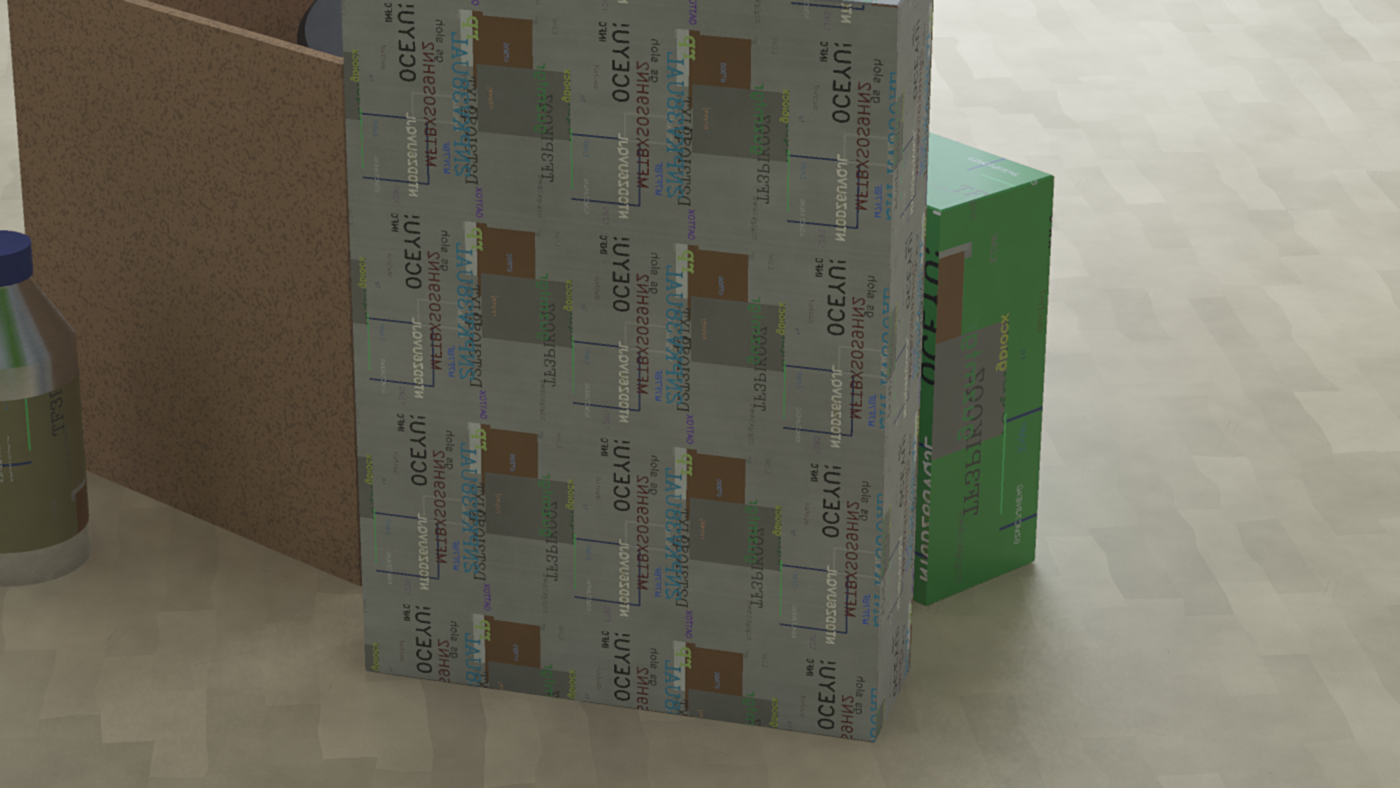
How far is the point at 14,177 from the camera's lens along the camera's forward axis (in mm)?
1812

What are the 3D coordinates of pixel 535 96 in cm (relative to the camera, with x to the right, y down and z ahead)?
(-5.8, -10.4, 118.6)

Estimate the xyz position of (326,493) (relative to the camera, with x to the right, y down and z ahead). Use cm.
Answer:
(-15.0, 4.0, 136.1)

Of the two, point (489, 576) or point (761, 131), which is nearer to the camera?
point (761, 131)

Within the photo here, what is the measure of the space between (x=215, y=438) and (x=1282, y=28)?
0.91 m

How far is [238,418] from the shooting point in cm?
138.5

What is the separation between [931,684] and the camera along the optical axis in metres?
1.29

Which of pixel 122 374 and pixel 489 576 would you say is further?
pixel 122 374

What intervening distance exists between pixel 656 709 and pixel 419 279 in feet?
0.61

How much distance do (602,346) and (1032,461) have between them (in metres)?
0.23

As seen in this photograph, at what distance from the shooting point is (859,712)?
1.25 meters

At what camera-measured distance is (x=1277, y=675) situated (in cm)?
130.1

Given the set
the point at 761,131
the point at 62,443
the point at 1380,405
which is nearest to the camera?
the point at 761,131

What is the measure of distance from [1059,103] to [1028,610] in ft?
2.12

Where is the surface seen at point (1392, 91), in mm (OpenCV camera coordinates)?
(402, -176, 1965)

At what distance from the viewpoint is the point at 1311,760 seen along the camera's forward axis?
1.24 metres

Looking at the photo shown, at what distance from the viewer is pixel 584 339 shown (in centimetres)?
121.8

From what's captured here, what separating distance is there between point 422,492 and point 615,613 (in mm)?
85

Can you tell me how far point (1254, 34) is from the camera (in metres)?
2.07

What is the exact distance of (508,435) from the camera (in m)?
1.24

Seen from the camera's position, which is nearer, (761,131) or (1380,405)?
(761,131)

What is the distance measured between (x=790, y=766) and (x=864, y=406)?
0.454 feet

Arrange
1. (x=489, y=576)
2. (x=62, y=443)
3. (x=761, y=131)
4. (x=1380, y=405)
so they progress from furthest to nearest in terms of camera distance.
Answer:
(x=1380, y=405)
(x=62, y=443)
(x=489, y=576)
(x=761, y=131)
